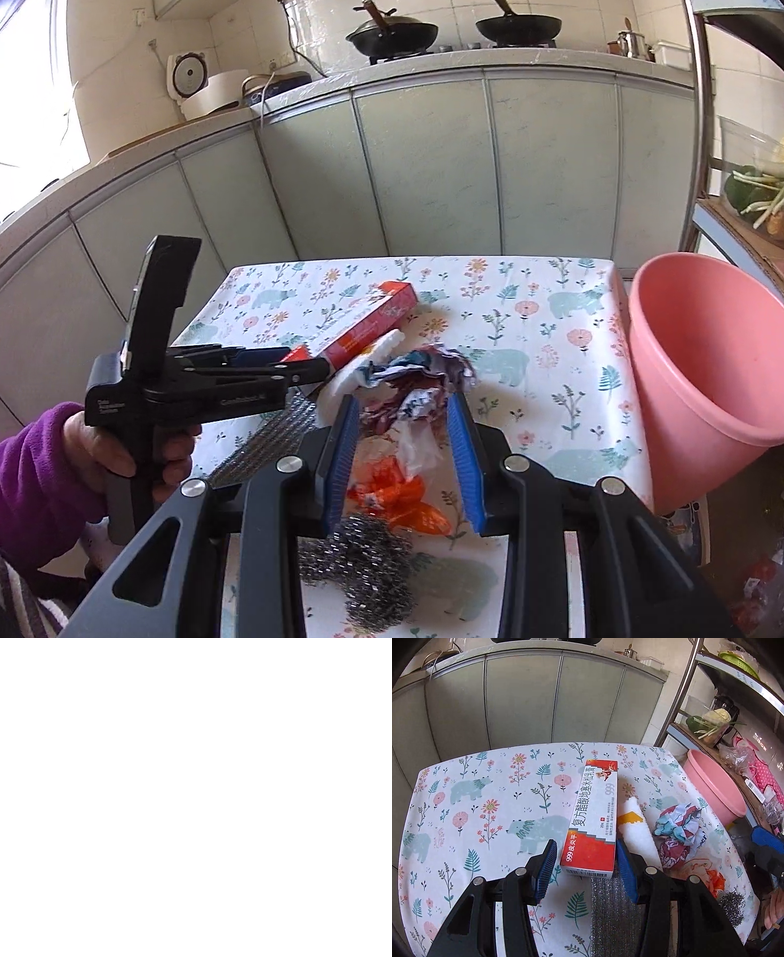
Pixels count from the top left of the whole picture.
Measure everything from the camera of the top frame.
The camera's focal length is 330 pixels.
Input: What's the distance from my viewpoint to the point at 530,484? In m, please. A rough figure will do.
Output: 0.07 metres.
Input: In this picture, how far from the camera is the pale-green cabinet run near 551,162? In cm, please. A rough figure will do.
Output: 80 centimetres.
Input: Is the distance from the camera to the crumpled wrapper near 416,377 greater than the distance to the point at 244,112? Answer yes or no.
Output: No.
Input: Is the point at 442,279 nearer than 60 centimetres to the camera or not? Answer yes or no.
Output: Yes.
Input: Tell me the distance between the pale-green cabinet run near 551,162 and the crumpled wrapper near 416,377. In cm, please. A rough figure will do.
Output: 89 centimetres.
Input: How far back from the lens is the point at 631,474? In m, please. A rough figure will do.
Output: 0.14 metres.
